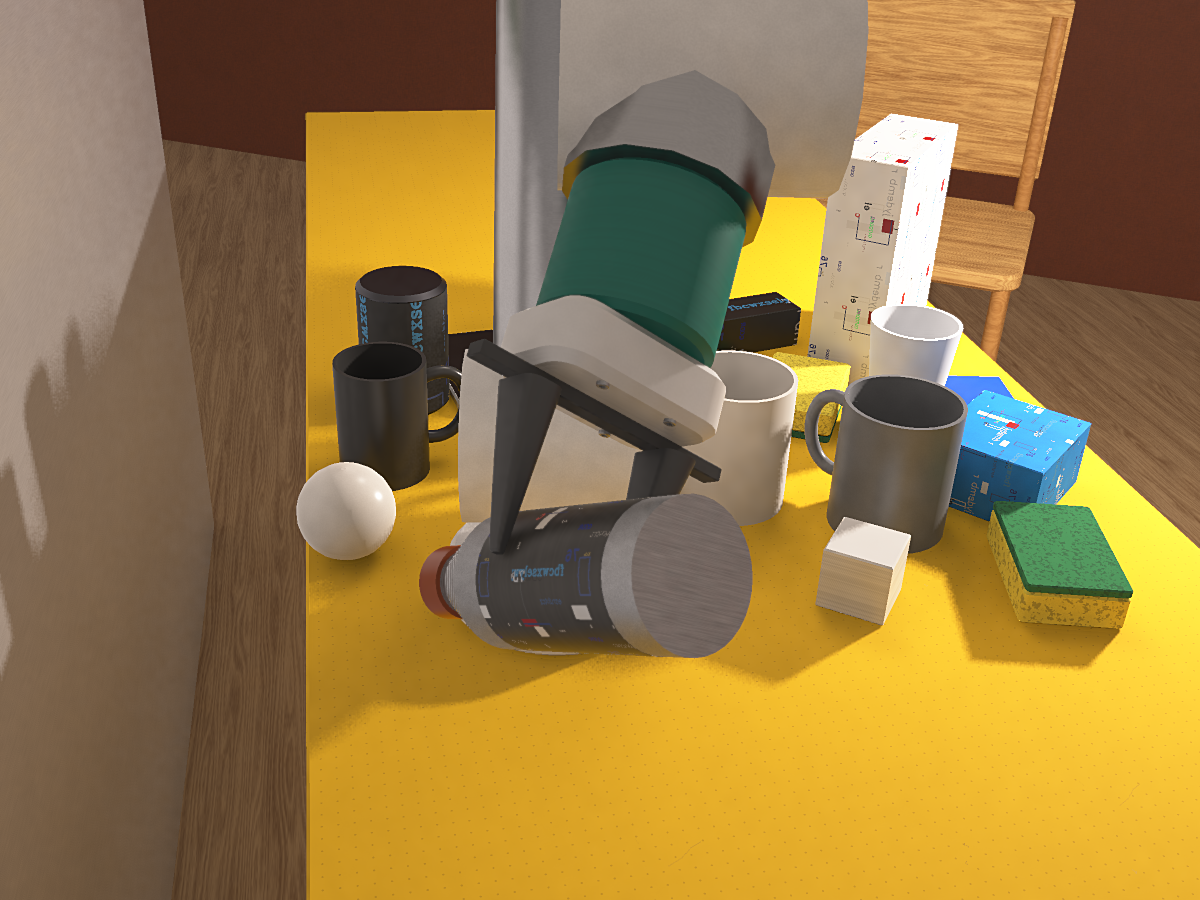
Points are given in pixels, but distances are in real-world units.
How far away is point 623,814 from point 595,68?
389 millimetres

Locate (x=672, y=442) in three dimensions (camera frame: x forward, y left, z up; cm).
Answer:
(49.3, -2.9, 0.3)

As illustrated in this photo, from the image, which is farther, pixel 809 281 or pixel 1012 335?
pixel 1012 335

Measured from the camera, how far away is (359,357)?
37.49 inches

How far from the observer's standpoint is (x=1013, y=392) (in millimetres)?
1131

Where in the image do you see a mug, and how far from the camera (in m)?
[388, 410], 0.910 m

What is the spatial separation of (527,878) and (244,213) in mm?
3287

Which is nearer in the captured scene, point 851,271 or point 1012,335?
point 851,271

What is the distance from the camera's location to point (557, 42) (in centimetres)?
68.3

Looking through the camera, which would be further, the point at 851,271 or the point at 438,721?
the point at 851,271

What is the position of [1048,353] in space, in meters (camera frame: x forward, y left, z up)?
(2.974, -1.065, 0.229)

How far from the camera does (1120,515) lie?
952 mm

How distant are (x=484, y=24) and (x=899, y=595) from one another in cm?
315.7

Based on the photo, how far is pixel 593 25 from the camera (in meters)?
0.47

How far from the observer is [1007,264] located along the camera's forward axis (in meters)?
2.17

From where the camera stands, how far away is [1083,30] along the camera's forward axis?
3.11 metres

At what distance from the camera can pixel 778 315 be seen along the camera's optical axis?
117.7 cm

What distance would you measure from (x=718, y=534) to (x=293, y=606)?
1.70 metres
